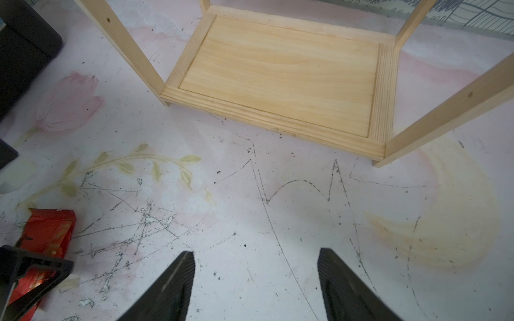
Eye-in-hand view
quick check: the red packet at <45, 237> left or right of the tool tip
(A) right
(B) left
(B)
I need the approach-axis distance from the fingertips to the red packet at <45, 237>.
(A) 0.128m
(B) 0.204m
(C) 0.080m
(C)
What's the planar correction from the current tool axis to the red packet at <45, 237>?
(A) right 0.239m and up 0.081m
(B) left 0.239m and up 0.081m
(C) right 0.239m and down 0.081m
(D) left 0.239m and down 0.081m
(D)
